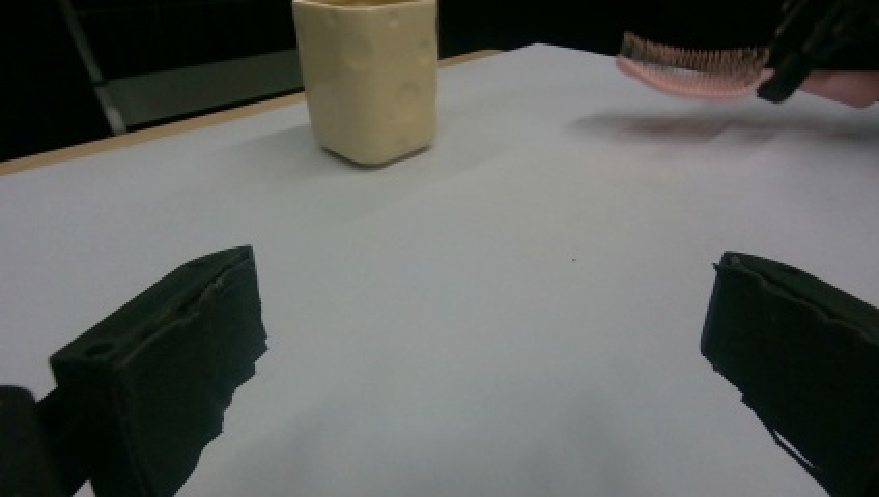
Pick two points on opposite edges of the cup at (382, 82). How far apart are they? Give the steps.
Actual size ≈ 9.8 cm
Edge pixels: (305, 82), (436, 82)
Apparent size = 436 − 305 = 131 px
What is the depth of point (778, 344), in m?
0.072
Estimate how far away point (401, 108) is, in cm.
33.2
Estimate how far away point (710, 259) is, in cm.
25.3
